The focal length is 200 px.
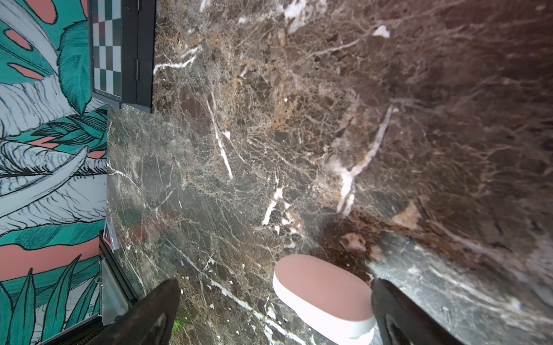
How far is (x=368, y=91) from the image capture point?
0.123m

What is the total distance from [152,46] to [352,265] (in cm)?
33.3

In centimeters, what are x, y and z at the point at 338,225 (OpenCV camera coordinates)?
(4.4, 3.5, 13.9)

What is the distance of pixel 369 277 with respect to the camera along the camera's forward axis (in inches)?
5.09

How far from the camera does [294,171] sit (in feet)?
0.514

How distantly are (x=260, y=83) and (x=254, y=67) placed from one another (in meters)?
0.015

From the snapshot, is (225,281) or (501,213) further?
(225,281)

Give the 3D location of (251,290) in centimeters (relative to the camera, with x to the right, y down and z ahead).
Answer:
(-2.6, 11.3, 19.5)

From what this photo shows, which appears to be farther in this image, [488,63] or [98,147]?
[98,147]

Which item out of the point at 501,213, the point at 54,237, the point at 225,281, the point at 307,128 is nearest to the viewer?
the point at 501,213

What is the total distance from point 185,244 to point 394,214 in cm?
25.0

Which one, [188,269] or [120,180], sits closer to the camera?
[188,269]

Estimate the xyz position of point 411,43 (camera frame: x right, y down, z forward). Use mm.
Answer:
(73, -65, 109)

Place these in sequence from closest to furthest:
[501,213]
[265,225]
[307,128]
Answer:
1. [501,213]
2. [307,128]
3. [265,225]

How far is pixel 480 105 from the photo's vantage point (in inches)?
3.78

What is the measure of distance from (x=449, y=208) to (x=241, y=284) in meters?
0.187

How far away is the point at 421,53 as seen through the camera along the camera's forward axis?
0.352ft

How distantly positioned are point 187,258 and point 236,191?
0.136m

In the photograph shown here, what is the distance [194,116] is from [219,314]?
22.2 cm

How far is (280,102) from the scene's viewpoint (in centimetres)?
15.9

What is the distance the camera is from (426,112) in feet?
0.354

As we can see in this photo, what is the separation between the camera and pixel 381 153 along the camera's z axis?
121 millimetres

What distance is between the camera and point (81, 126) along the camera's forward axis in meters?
0.405
